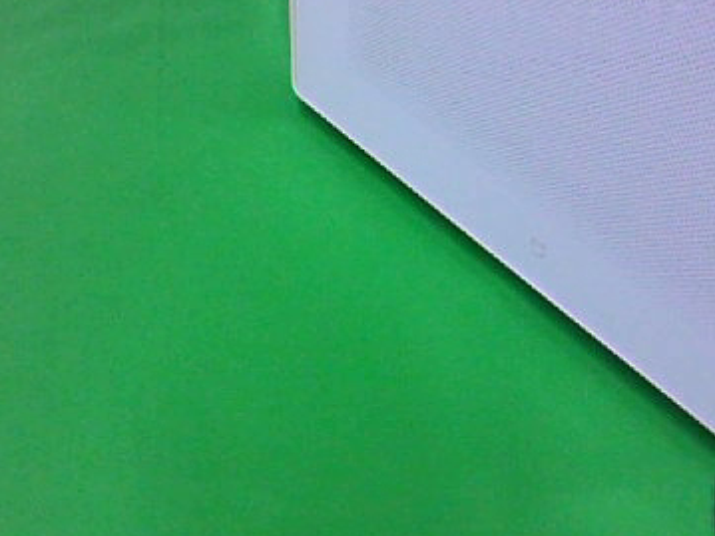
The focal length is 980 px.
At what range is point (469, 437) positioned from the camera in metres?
0.430

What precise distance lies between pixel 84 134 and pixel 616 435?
0.327 metres

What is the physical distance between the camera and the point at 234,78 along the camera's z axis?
58.5 cm

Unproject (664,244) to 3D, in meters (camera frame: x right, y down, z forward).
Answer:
(0.121, -0.010, 0.392)

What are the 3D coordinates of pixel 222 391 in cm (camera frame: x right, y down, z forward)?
(-6.1, 5.5, 44.3)

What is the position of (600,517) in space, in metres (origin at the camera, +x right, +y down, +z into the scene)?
(0.097, 0.099, 0.407)

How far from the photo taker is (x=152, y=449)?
424 millimetres

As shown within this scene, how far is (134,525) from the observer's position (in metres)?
0.402

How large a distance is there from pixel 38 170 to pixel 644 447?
0.339m

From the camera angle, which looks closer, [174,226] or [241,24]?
[174,226]

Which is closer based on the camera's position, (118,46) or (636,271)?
(636,271)

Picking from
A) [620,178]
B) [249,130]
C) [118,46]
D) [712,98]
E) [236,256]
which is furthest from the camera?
[118,46]

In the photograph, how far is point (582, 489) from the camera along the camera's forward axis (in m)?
0.415

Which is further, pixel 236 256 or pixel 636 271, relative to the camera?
pixel 236 256

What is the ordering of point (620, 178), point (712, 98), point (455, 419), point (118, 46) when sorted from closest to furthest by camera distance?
point (712, 98) < point (620, 178) < point (455, 419) < point (118, 46)

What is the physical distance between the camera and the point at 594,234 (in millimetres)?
422

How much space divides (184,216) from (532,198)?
0.183 m

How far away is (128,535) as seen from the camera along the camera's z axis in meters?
0.399

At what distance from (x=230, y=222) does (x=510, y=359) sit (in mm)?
160

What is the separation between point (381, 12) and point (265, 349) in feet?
0.551

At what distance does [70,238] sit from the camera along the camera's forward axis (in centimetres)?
50.1

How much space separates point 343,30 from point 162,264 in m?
0.150

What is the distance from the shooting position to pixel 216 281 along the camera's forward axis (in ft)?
1.587
